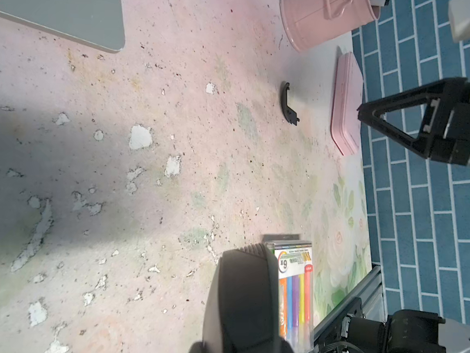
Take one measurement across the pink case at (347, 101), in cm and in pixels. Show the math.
Real span ≈ 19.9 cm
Edges: (345, 155), (349, 52)
Span in the image = √((349 - 345)² + (155 - 52)²) = 103 px
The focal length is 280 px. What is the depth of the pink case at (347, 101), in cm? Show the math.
Depth = focal length × real span / span in the image = 280 × 19.9 / 103 = 54.1 cm
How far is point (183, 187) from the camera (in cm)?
24.2
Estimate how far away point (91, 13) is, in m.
0.183
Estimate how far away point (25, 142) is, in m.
0.156
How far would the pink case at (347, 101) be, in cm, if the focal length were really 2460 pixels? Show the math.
Depth = focal length × real span / span in the image = 2460 × 19.9 / 103 = 475.3 cm
